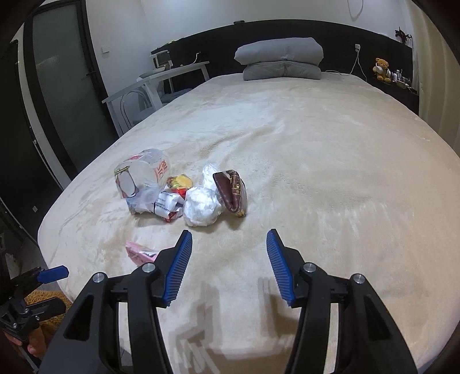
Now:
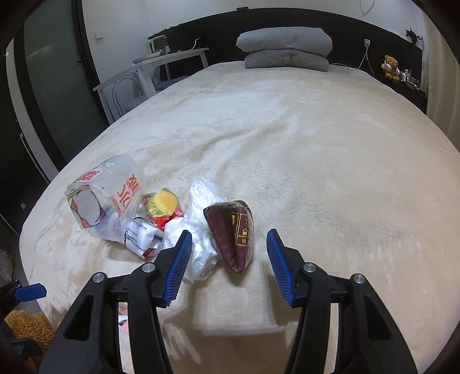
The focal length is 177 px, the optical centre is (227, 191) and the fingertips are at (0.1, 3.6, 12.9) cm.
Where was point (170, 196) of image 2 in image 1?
[187, 179]
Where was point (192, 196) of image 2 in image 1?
[204, 175]
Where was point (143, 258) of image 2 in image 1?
[167, 219]
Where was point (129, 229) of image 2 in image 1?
[158, 198]
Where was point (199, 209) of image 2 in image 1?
[209, 181]
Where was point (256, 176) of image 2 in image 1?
[248, 164]
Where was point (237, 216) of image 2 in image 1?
[233, 177]
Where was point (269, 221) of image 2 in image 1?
[257, 191]
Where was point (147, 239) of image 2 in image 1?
[172, 203]
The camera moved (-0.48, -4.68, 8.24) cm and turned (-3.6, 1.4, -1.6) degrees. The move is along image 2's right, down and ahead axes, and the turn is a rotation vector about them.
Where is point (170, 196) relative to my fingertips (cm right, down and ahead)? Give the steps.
Match in image 1: (187, 179)
Lens distortion: small
Without the rotation = (187, 179) rotated by (3.6, -1.4, 1.6) degrees = (183, 166)
Parallax in y = 166 − 196 = -30 px
Pixels from centre = 166 − 191 = -25 px
Depth = (focal length × move down − pixels from centre × move ahead) / parallax = (177 × (-4.68) − (-25) × 8.24) / (-30) = (-828.36 − (-206)) / (-30) = -622.36 / (-30) = 20.7 cm
Right of the camera ≈ -7.0 cm
Down from the camera ≈ 0.7 cm
Offset = (right, down, depth) − fingertips = (-7.0, 0.7, 20.7) − (0.1, 3.6, 12.9) = (-7.1, -2.9, 7.8) cm
Is that point where the fingertips would close? no
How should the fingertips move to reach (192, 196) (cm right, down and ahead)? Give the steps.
Match in image 1: (204, 175)
Lens distortion: small
Without the rotation = (204, 175) rotated by (3.6, -1.4, 1.6) degrees = (200, 163)
Parallax in y = 163 − 196 = -33 px
Pixels from centre = 163 − 191 = -28 px
Depth = (focal length × move down − pixels from centre × move ahead) / parallax = (177 × (-4.68) − (-28) × 8.24) / (-33) = (-828.36 − (-230.72)) / (-33) = -597.64 / (-33) = 18.1 cm
Right of the camera = (x − centre x) × depth / focal length = (192 − 227) × 18.1 / 177 = -3.6 cm
Down from the camera = (y − centre y) × depth / focal length = (196 − 191) × 18.1 / 177 = 0.5 cm
Offset = (right, down, depth) − fingertips = (-3.6, 0.5, 18.1) − (0.1, 3.6, 12.9) = (-3.7, -3.1, 5.2) cm
Is that point where the fingertips would close? no
